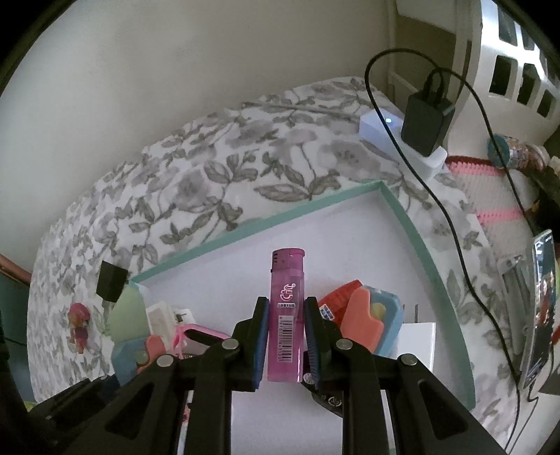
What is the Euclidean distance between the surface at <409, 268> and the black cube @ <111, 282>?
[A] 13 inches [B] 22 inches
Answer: [A]
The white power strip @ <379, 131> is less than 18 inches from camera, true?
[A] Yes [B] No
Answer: [A]
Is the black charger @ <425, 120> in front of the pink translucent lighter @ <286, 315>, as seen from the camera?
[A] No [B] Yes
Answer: [A]
